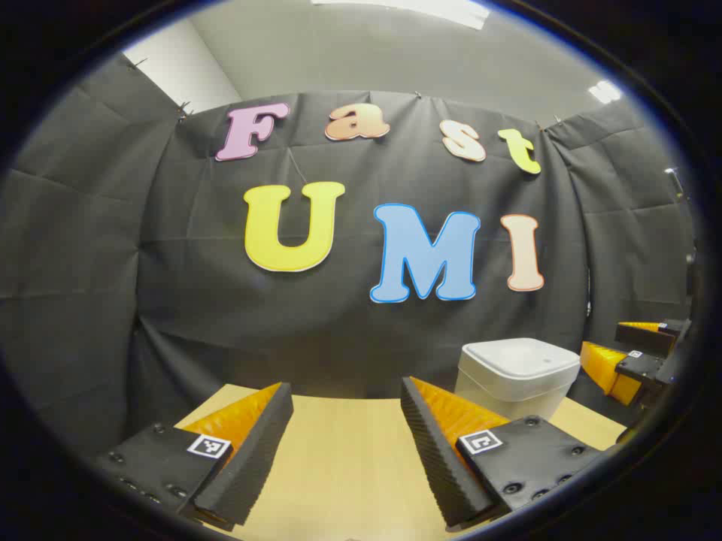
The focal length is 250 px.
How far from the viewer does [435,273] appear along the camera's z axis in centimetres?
82.6

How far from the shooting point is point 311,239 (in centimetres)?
79.1

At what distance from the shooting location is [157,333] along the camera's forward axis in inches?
27.70

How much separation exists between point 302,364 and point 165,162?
121.2cm

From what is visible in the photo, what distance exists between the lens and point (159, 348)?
699mm

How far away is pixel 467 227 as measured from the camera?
857 mm

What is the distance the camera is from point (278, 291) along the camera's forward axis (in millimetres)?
769

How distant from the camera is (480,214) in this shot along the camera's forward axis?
877mm

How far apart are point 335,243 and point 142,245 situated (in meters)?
0.859

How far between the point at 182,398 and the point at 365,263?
1.043 metres

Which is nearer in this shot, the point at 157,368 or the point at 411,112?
the point at 157,368

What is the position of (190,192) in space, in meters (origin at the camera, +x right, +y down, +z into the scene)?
(-0.687, -0.372, 0.756)

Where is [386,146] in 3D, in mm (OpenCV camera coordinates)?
(113, -576, 866)

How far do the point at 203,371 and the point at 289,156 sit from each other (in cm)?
103.1

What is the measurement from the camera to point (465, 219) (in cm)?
85.8

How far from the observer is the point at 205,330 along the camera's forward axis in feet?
2.401

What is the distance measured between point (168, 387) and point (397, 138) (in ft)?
5.264

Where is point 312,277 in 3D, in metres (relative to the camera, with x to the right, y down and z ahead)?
(-0.160, 0.027, 0.783)

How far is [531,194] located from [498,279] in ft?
1.840

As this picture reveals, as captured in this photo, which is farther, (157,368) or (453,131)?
(453,131)

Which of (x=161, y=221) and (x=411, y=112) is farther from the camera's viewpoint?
(x=411, y=112)
